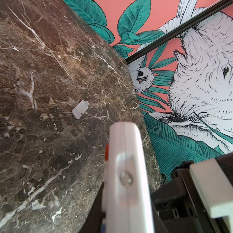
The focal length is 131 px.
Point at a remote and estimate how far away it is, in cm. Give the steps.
Position in the image: (126, 161)
Edge pixels: (104, 181), (147, 176)
Apparent size = sqrt((147 - 104)^2 + (181 - 176)^2) = 43 px
Real size: about 2.2 cm
Distance from the camera = focal length * real size / apparent size = 131 * 2.2 / 43 = 6.7 cm
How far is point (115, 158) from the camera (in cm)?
7.0
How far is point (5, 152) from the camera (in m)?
0.174
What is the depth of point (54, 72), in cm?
29.4
